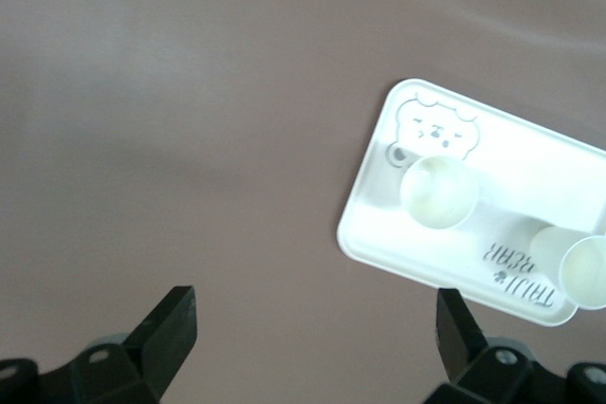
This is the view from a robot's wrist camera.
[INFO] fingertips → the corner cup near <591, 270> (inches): 16.4
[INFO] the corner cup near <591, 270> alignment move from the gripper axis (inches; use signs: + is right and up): +11.4, -3.6
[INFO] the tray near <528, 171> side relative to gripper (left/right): right
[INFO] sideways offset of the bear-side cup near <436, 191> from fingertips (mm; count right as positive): +121
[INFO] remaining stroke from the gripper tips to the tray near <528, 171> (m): 0.328
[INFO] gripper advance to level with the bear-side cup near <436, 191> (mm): 321
